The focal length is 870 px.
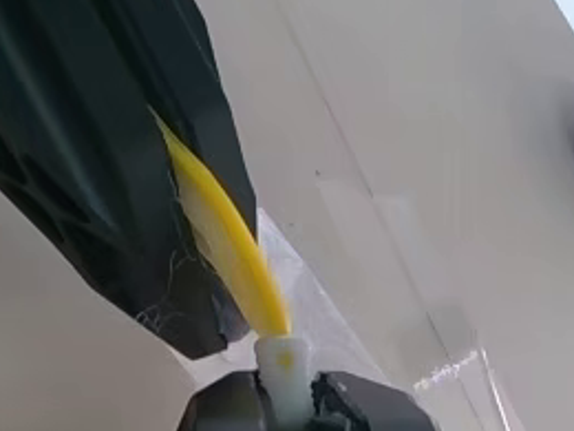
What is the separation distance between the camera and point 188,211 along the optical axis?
115 mm

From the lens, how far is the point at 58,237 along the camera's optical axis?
0.400ft

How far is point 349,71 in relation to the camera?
1.293 ft

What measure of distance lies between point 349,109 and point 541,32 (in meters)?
0.328

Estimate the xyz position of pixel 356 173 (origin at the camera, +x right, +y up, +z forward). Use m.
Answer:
(0.026, 0.016, 0.349)

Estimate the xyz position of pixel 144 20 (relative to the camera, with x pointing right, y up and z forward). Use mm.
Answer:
(-19, 25, 116)

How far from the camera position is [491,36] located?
562 millimetres

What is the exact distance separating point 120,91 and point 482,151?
362 mm

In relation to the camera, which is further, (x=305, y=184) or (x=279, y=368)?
(x=305, y=184)

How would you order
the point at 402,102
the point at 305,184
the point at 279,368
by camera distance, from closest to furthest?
1. the point at 279,368
2. the point at 305,184
3. the point at 402,102

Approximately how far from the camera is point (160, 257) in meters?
0.116

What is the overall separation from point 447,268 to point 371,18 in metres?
0.148

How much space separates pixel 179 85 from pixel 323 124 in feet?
0.779

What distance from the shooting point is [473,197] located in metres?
0.415

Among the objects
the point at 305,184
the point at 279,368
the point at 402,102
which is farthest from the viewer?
the point at 402,102

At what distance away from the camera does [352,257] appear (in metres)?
0.313

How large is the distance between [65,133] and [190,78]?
0.019 meters

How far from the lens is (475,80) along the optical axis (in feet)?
1.645

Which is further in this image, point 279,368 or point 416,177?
point 416,177

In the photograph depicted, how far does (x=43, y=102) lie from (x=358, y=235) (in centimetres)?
22.3

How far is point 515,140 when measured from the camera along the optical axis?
0.496 m

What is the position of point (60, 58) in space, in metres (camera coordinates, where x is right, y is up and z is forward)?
(-0.028, 0.020, 0.110)
